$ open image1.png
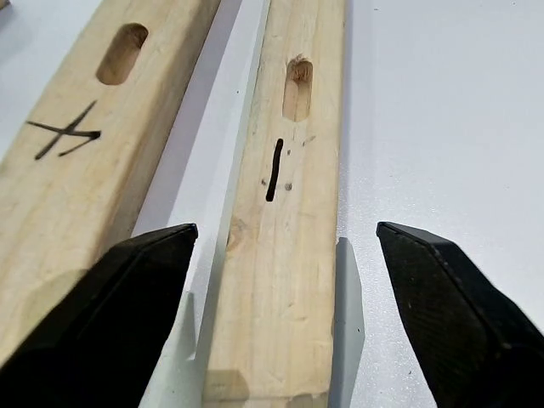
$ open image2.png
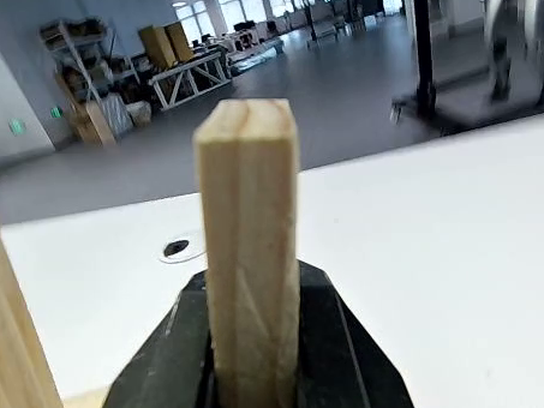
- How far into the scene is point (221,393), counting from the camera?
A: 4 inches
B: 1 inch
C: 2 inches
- C
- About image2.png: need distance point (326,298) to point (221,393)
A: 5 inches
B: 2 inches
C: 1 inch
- C
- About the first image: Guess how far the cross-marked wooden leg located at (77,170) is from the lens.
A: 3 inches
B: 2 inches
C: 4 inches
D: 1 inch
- C
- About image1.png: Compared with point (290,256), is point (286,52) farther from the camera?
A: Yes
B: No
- A
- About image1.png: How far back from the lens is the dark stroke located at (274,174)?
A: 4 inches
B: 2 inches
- A
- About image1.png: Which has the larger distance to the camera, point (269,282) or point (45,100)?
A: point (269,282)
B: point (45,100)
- B
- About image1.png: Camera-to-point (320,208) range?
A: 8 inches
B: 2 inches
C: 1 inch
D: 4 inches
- D
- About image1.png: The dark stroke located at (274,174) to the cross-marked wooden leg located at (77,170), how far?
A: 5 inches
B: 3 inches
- B
